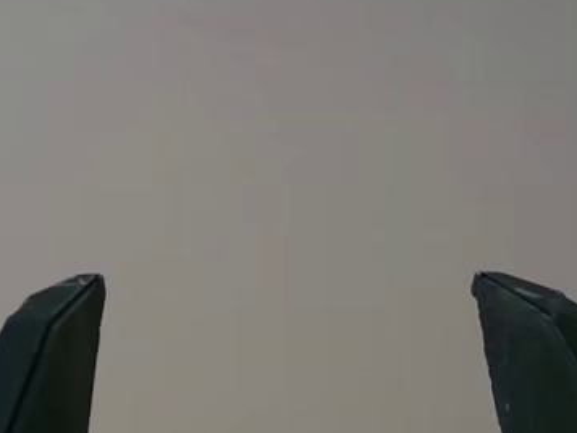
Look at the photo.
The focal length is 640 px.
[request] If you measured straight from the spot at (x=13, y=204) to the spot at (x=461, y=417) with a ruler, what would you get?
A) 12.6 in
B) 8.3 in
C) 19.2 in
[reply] B) 8.3 in
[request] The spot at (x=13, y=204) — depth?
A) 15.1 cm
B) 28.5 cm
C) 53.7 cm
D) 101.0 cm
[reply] B) 28.5 cm
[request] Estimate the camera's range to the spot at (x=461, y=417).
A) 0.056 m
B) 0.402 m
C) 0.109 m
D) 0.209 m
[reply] D) 0.209 m
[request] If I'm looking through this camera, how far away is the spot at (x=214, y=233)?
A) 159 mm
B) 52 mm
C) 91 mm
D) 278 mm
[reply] D) 278 mm
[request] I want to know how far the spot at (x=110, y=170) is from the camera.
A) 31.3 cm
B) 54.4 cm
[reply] A) 31.3 cm
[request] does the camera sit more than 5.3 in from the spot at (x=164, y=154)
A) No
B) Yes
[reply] B) Yes
